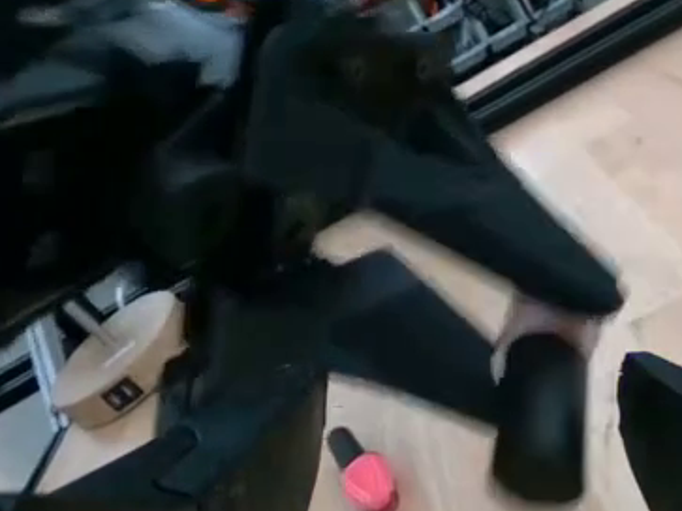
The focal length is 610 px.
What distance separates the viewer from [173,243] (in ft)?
0.461

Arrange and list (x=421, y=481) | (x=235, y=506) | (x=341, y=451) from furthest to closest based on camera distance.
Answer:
(x=341, y=451), (x=421, y=481), (x=235, y=506)

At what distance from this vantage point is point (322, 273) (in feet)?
0.523

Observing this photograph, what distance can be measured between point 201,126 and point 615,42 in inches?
20.05

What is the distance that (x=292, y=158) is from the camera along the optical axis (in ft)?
0.387

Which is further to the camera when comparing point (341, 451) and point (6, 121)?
point (341, 451)

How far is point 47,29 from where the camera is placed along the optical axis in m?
0.125

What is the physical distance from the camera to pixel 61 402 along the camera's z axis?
551 mm

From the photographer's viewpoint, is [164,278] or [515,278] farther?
[164,278]

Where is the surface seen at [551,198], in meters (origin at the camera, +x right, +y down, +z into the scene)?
(0.150, -0.041, 0.419)

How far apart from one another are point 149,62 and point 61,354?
1.866ft

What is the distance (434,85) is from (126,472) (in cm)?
10.4

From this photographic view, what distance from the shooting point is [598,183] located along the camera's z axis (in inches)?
15.72

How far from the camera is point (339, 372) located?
142mm

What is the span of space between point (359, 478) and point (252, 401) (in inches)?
9.30

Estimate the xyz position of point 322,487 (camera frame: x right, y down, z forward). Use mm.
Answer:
(-10, 126, 328)

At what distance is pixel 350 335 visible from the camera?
137mm

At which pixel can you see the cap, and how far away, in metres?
(542,419), 0.094 metres
